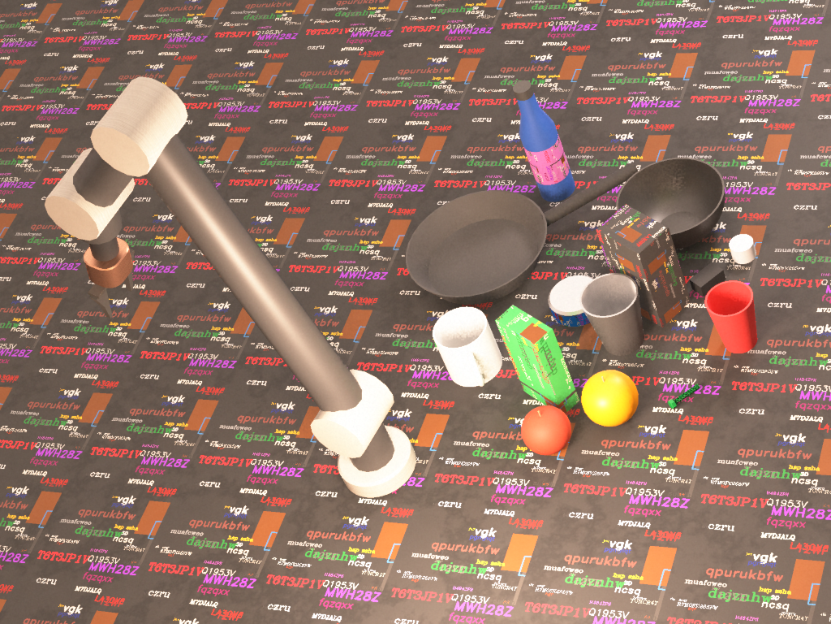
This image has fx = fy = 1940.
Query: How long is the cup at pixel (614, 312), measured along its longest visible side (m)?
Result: Looks like 0.12 m.
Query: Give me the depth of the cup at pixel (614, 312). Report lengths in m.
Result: I'd estimate 2.98 m.
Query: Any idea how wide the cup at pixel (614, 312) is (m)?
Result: It measures about 0.08 m.
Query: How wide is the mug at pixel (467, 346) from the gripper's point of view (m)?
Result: It measures about 0.08 m.
